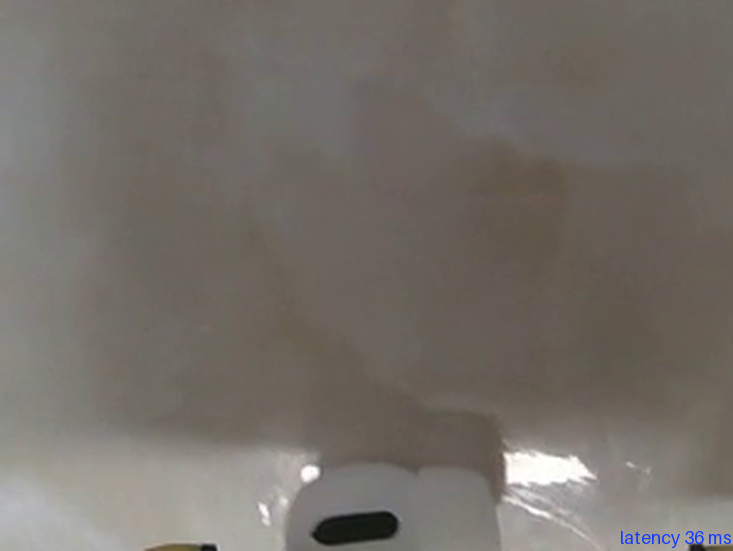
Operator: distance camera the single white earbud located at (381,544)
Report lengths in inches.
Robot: 3.9
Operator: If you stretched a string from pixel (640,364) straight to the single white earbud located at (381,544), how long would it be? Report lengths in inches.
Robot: 1.3
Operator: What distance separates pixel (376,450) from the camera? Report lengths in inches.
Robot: 4.3
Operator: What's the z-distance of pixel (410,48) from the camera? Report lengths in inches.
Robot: 3.7
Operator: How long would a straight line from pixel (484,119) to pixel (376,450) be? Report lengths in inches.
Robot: 1.5
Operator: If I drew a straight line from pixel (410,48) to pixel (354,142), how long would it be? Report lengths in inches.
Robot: 0.4
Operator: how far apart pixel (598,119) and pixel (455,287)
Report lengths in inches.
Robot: 0.9
